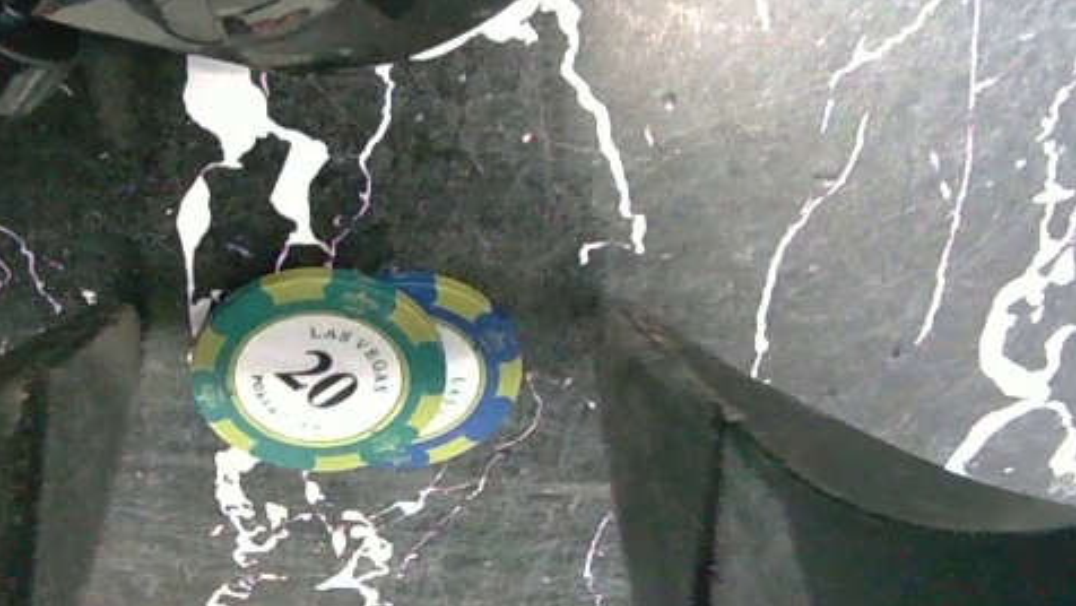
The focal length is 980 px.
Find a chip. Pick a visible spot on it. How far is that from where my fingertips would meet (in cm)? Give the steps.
Where the fingertips would meet: pixel (361, 323), depth ≈ 14.9 cm
Chip: pixel (322, 349), depth ≈ 14.9 cm
Ahead = object depth - fingertip depth = 14.9 - 14.9 = 0.0 cm
Right of the fingertips ≈ -0.6 cm
Down from the fingertips ≈ 0.4 cm
Distance = sqrt(ahead^2 + right^2 + down^2) = sqrt(0.0^2 + (-0.6)^2 + 0.4^2) = 0.7 cm
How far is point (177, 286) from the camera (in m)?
0.149
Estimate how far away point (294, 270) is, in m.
0.146
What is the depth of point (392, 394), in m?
0.155
